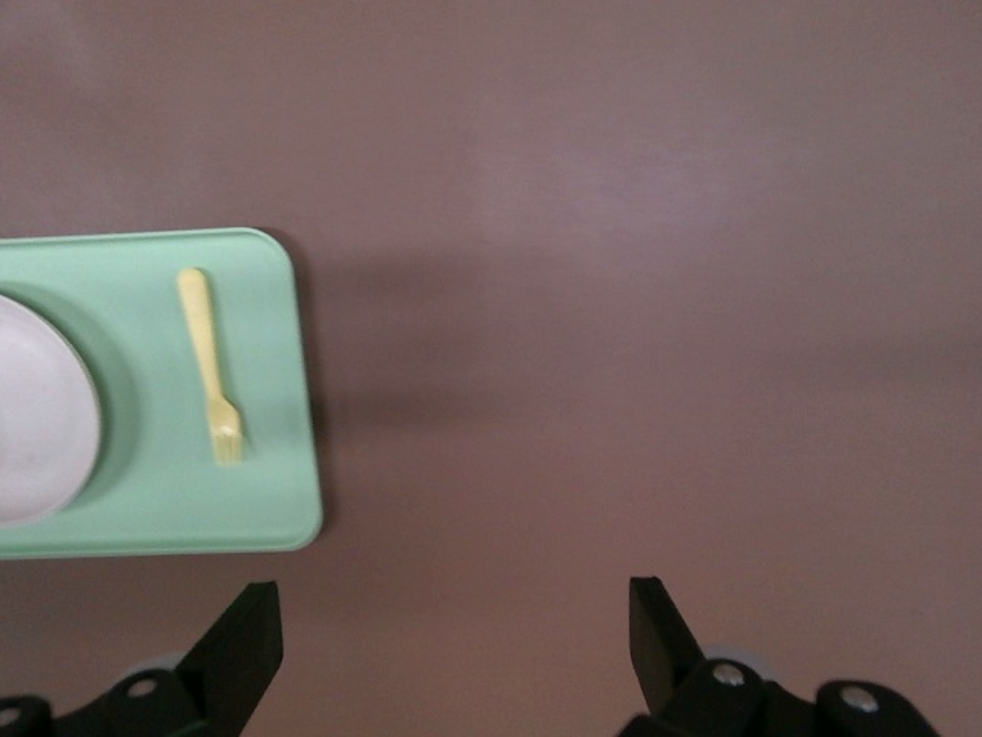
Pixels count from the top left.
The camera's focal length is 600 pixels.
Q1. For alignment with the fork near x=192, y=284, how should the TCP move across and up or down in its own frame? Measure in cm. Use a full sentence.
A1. In gripper coordinates, pointing the fingers straight at the fork near x=192, y=284 calls for a shift of 22.0 cm left and 9.2 cm up.

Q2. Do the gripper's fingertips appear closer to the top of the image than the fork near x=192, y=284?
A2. No.

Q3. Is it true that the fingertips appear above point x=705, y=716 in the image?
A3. Yes.

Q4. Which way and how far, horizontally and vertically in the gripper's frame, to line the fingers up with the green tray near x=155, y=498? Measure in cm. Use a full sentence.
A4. The sideways and vertical offset from the gripper's axis to the green tray near x=155, y=498 is 27.4 cm left and 8.7 cm down.

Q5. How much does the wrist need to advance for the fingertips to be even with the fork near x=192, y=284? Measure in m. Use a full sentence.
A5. The fork near x=192, y=284 lies ahead of the gripper tips, along the gripper axis, by 0.307 m.

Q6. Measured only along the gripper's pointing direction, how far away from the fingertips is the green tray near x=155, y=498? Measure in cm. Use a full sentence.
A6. Projected onto the approach axis, the distance from the fingertips to the green tray near x=155, y=498 comes to 33.1 cm.

